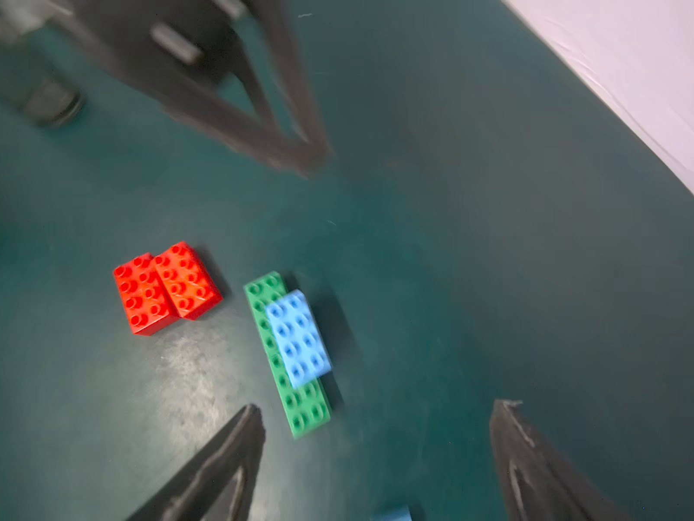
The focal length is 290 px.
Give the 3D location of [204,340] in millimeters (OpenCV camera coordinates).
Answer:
(-136, 72, 291)

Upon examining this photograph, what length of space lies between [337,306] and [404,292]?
0.233 feet

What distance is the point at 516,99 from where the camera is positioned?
0.38 meters

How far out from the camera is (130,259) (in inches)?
12.60

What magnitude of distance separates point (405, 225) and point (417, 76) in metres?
0.21

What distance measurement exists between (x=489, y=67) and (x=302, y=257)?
0.36 m

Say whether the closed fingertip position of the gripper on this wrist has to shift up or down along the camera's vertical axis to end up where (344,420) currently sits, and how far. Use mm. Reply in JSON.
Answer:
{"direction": "down", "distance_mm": 85}

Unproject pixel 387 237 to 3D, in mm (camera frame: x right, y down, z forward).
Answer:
(46, -24, 322)

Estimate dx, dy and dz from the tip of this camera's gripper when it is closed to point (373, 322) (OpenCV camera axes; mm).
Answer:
(21, 8, 198)

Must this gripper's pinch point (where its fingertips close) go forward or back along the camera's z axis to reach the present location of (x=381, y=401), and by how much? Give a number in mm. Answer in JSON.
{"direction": "forward", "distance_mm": 174}

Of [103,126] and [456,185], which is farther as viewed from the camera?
[103,126]

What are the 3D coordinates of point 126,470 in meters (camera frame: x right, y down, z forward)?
(-0.184, 0.165, 0.259)

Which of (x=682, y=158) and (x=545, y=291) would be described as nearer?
(x=545, y=291)

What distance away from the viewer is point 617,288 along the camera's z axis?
0.30 m

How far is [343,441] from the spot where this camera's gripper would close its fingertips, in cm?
19.3

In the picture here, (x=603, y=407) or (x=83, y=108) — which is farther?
(x=83, y=108)

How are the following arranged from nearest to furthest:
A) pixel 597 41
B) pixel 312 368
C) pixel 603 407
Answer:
pixel 312 368 < pixel 603 407 < pixel 597 41

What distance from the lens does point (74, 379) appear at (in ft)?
0.93

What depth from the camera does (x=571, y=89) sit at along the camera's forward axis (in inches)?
15.10

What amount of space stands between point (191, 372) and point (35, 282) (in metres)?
0.19

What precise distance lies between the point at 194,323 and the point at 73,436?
124 millimetres

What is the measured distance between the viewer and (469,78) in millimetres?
394

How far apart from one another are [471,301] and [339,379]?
15.3cm

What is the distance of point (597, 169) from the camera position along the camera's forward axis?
1.129 ft

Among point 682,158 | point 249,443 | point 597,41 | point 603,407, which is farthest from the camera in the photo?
point 597,41

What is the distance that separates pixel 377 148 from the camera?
1.183 feet

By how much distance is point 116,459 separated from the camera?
0.26 m
